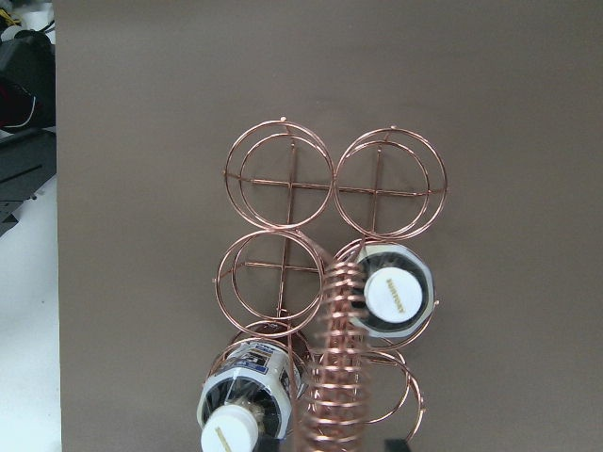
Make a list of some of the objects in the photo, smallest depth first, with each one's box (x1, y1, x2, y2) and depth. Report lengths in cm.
1. bottle with white cap: [353, 242, 434, 338], 24.3 cm
2. copper wire rack: [212, 117, 448, 452], 28.5 cm
3. bottle with white cap: [197, 339, 303, 452], 30.3 cm

